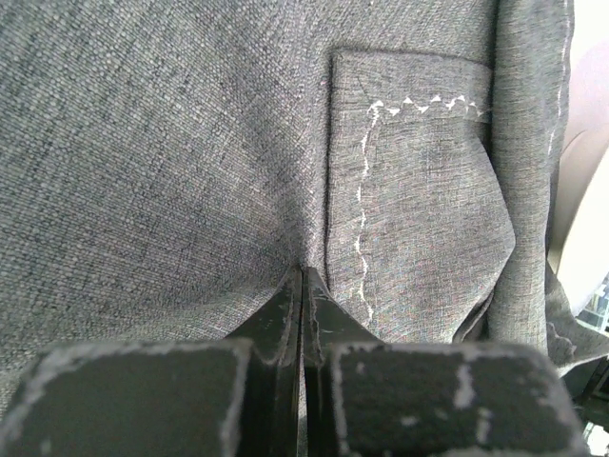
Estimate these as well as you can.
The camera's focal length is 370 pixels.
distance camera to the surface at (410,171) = 177 mm
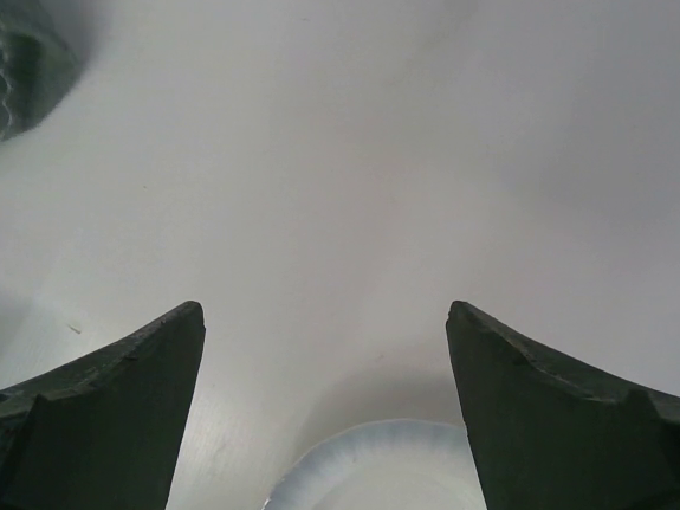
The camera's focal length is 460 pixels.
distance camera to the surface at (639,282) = 340 mm
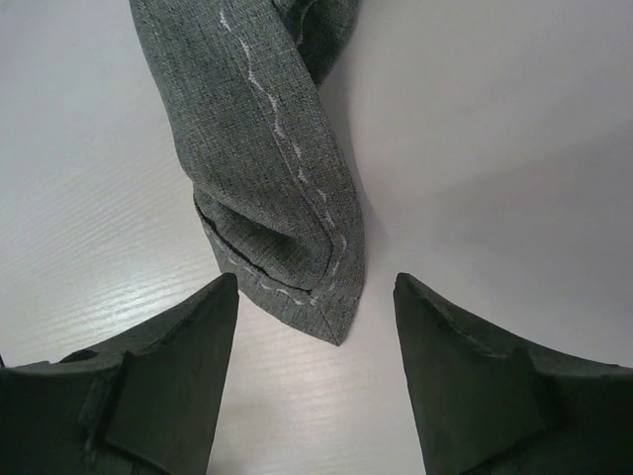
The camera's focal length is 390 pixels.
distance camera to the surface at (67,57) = 224 mm
